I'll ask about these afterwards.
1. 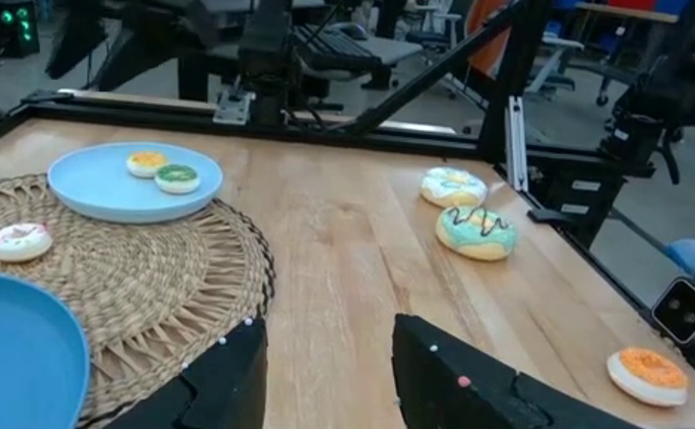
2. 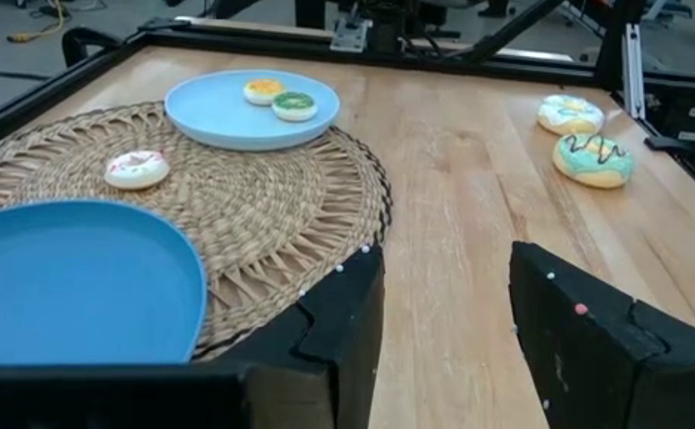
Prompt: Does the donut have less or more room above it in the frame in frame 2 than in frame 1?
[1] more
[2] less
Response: [2] less

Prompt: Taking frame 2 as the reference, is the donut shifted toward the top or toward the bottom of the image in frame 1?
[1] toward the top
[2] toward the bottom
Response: [2] toward the bottom

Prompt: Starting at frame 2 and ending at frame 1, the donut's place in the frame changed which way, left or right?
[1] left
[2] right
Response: [1] left

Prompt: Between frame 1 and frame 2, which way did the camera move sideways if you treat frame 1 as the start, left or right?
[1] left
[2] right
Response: [1] left

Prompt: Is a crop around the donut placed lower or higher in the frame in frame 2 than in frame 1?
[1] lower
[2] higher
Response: [2] higher

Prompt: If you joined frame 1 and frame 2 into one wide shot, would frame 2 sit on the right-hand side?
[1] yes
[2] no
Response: [2] no

